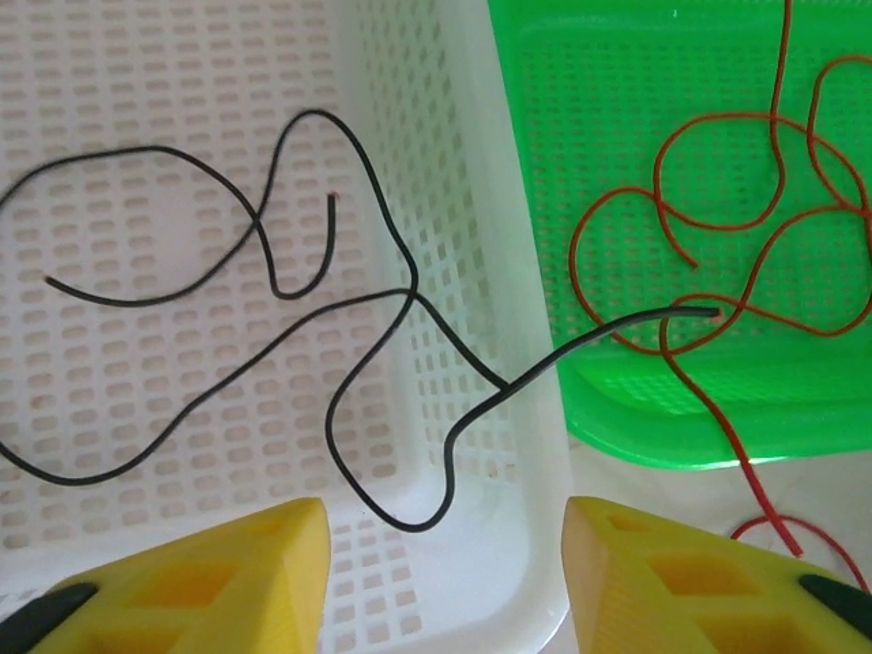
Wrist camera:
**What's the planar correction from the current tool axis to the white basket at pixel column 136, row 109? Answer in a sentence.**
The move is 14.5 centimetres left and 5.6 centimetres up.

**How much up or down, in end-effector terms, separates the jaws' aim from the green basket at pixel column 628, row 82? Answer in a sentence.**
Nudge it 6.6 centimetres up.

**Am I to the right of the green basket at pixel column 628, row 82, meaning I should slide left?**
No.

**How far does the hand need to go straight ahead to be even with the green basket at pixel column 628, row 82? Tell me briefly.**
25.5 centimetres along the approach axis.

